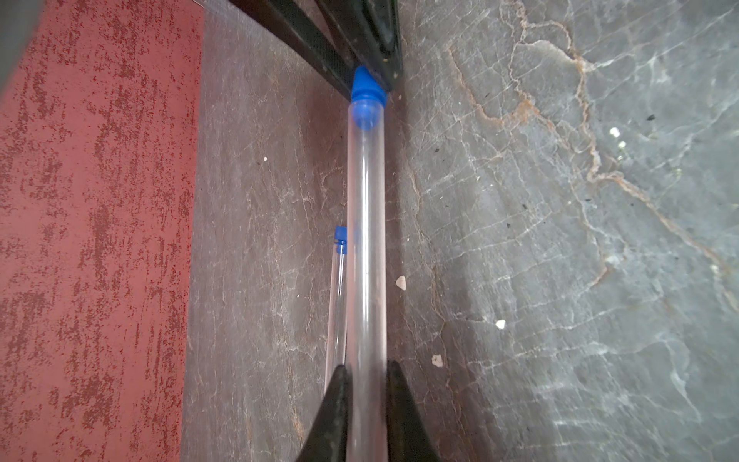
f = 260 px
Please estimate how far the spot at pixel (606,168) lies from the spot at pixel (303,176). Answer in centimeters. 23.1 centimeters
Please estimate how far the spot at pixel (527,161) lies from the spot at pixel (204,48). Answer in centimeters. 68.3 centimeters
Please estimate how far the spot at pixel (408,378) lies from the spot at pixel (331,128). Answer in centimeters. 20.4 centimeters
Pick the nearer of the spot at pixel (331,128) and the spot at pixel (527,161). The spot at pixel (527,161)
Tell me the distance from the viewpoint to the spot at pixel (62,389). Answer in centimeters. 36.9 centimeters
